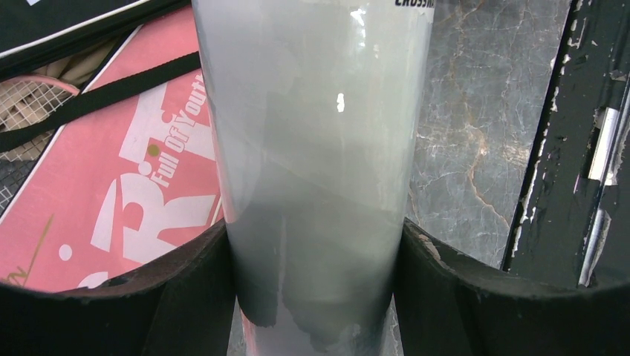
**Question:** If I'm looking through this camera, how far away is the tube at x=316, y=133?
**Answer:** 76 mm.

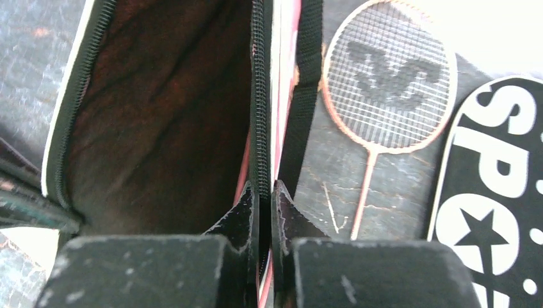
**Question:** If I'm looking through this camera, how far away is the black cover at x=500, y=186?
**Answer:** 354 mm.

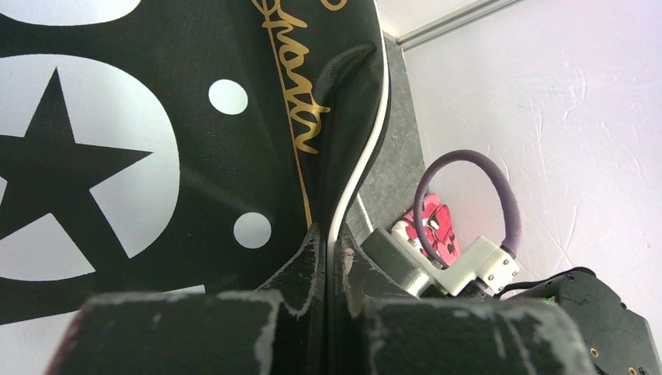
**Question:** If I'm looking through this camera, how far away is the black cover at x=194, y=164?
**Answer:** 187 mm.

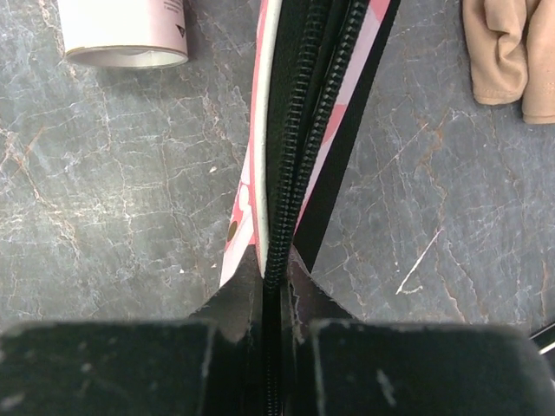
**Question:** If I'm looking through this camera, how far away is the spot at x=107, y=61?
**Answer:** 233 mm.

